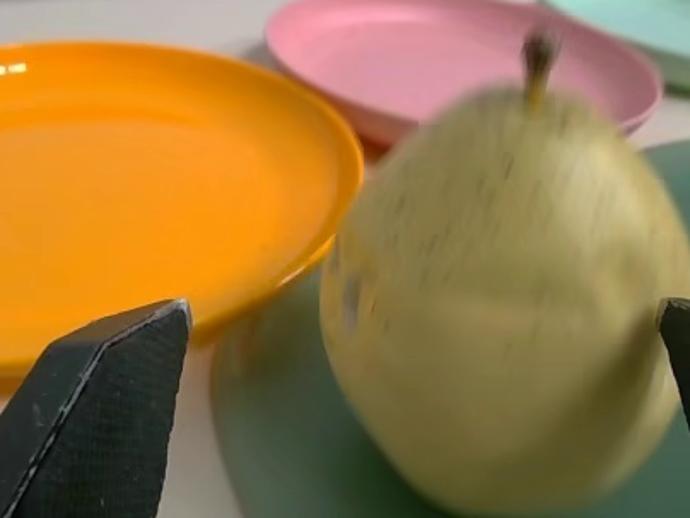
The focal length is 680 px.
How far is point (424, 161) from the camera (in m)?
0.11
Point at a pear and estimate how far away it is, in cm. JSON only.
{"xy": [511, 313], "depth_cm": 10.0}
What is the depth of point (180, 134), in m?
0.27
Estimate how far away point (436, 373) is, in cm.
10.6
